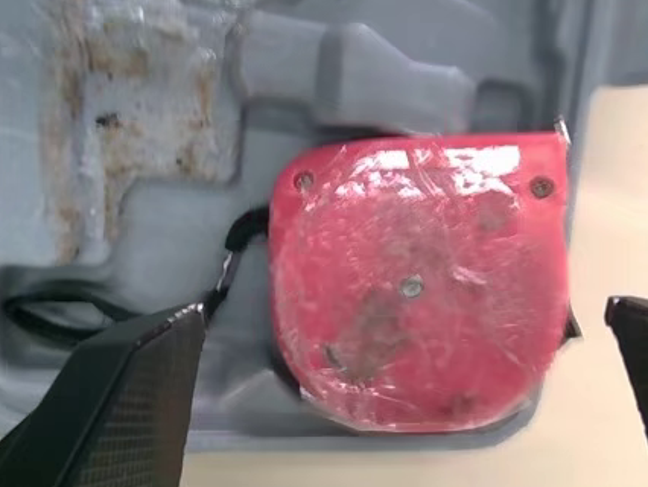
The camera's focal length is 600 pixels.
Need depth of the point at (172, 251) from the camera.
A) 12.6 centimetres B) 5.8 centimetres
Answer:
A
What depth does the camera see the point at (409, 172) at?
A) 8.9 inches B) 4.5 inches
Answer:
B
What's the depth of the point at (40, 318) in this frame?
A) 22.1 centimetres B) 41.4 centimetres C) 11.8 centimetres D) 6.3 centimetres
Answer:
C
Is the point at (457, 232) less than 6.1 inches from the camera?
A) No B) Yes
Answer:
B
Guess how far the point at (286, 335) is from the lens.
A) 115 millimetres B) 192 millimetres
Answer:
A
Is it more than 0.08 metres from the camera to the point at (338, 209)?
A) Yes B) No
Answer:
A
